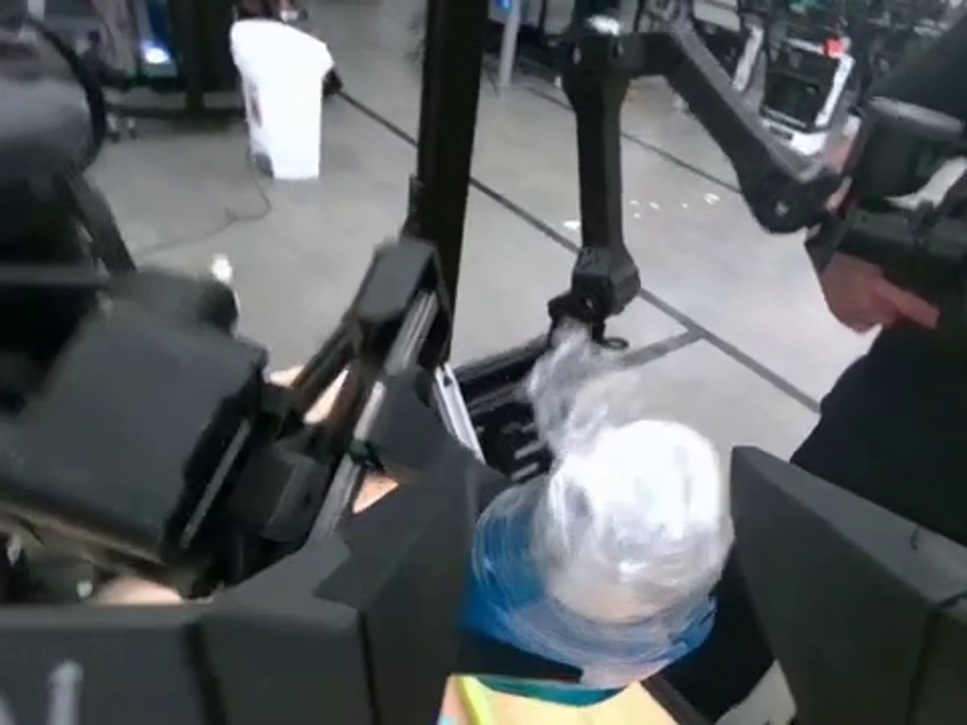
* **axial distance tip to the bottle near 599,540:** 8 millimetres.
